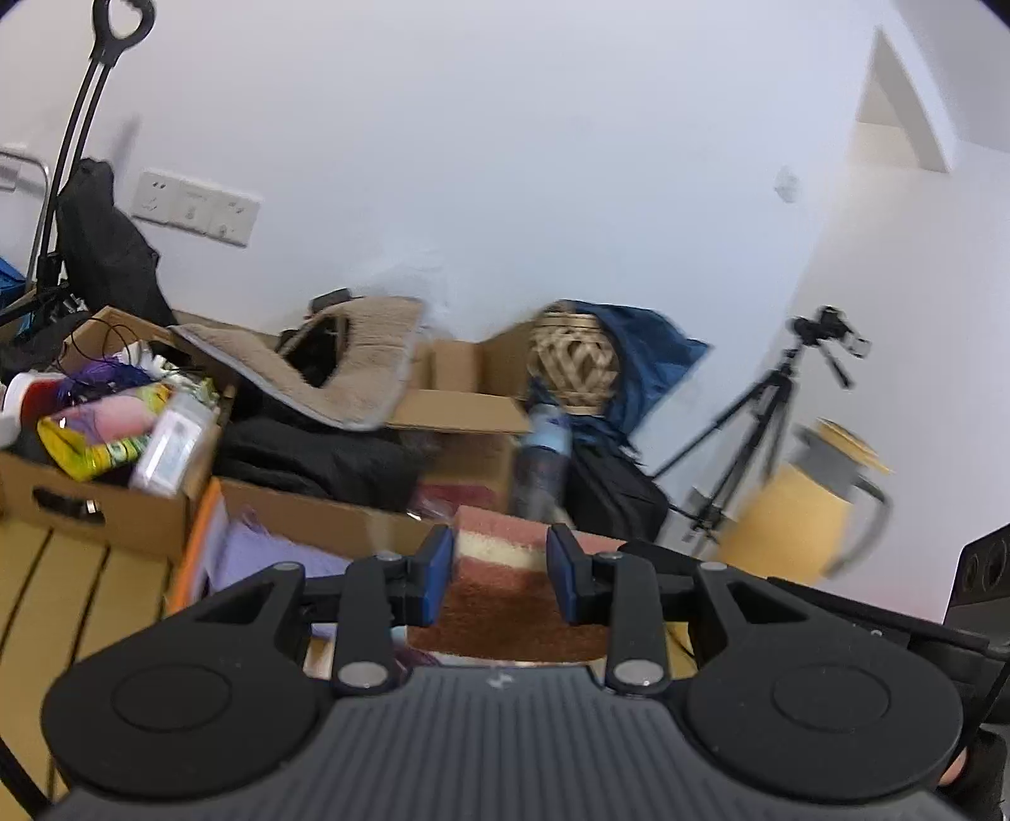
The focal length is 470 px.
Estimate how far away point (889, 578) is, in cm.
133.8
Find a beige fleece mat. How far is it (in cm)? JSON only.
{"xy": [341, 373], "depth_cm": 53.7}
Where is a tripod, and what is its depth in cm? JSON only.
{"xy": [758, 436], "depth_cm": 97.2}
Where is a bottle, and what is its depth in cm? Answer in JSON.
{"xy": [546, 455], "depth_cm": 63.5}
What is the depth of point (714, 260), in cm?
105.9
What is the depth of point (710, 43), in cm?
77.8
